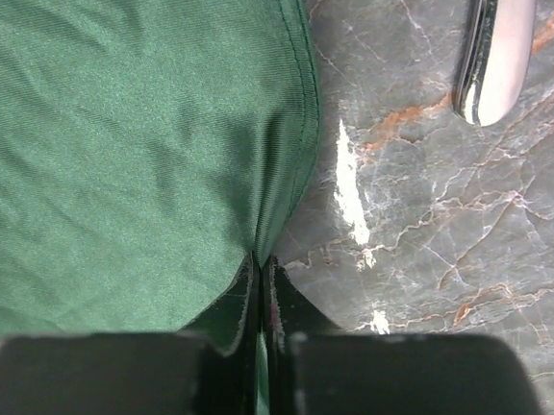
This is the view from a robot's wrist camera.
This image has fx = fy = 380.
[INFO] lens-to-point at x=241, y=72 distance: 5 in
[INFO] lens-to-utensils @ x=495, y=48 distance: 5 in
[INFO] measured depth of the point at x=98, y=58: 5 in
